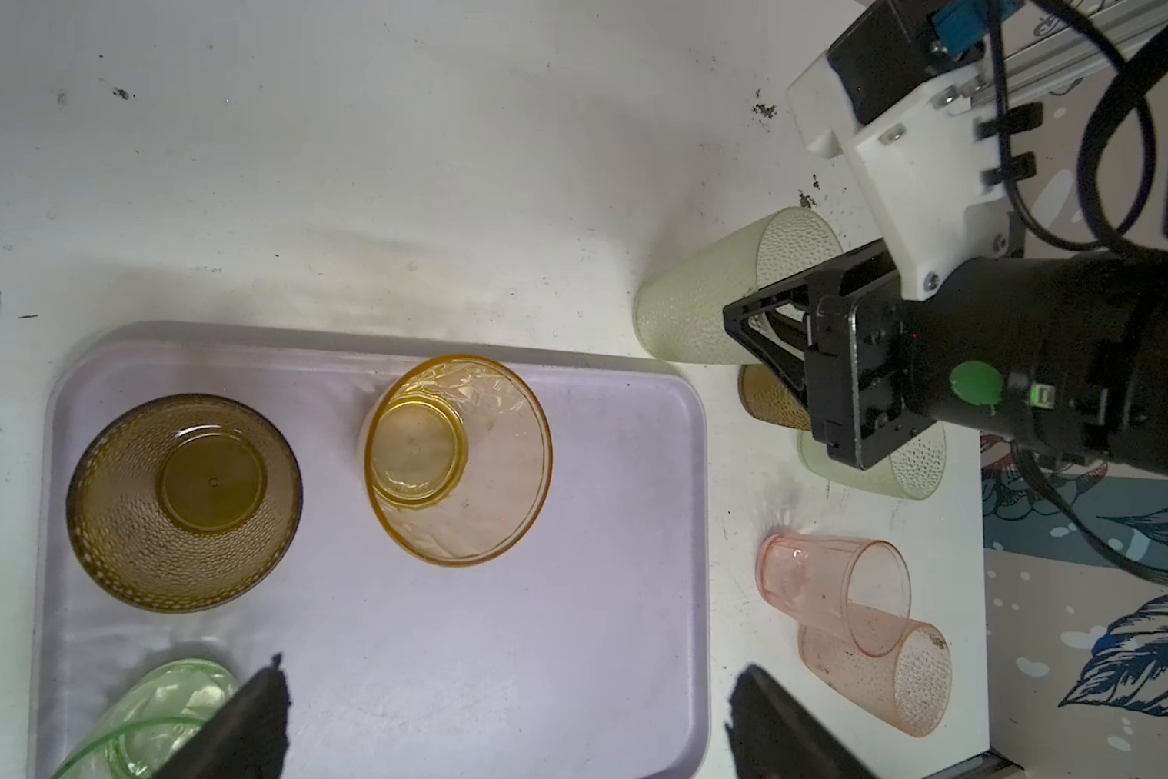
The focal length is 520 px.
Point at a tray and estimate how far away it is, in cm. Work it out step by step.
Position in the image: (502, 694)
Edge pixels: (39, 584), (706, 622)
Span in the image = √((706 - 39)² + (622 - 584)²) = 668 px
True span ≈ 39.0 cm
Distance from the camera = focal length × true span / span in the image = 520 × 39.0 / 668 = 30.4 cm
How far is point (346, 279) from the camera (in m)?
0.292
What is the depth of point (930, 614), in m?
0.510
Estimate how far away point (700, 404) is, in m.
0.379
